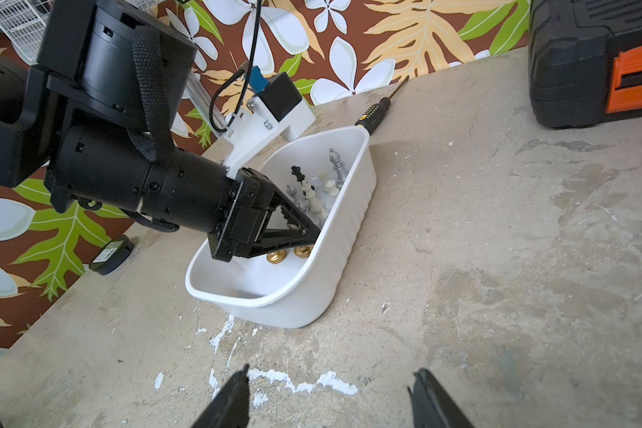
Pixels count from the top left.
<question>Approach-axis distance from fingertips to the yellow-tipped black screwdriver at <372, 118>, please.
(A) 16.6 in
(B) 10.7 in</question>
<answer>A</answer>
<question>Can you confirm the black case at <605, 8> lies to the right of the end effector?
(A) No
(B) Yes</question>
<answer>B</answer>
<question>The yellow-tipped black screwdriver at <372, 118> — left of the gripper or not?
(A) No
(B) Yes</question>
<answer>A</answer>
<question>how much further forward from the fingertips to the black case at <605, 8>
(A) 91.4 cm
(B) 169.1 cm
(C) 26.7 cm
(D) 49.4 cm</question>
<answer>C</answer>
